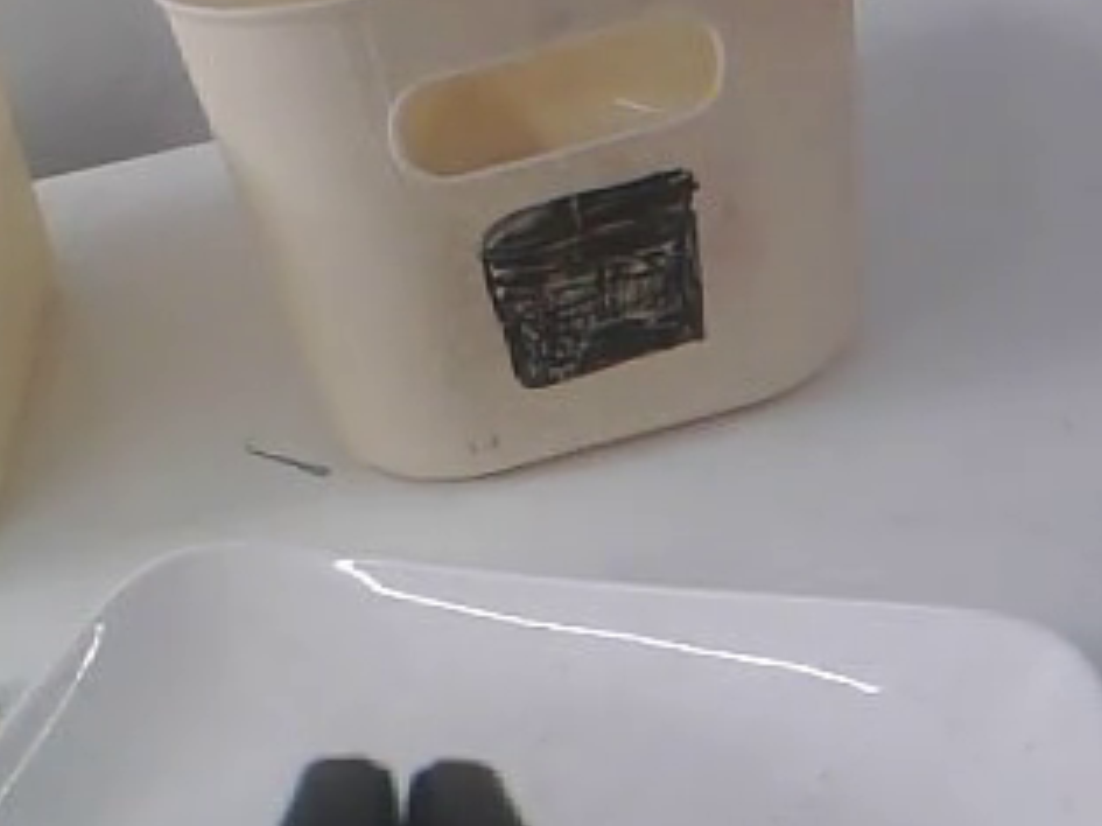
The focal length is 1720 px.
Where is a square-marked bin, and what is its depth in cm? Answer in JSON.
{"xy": [533, 120], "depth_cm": 55.1}
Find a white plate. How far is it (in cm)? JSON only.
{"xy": [837, 820], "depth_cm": 30.0}
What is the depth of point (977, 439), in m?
0.385
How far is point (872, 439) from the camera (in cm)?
39.5
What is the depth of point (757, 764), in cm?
31.5
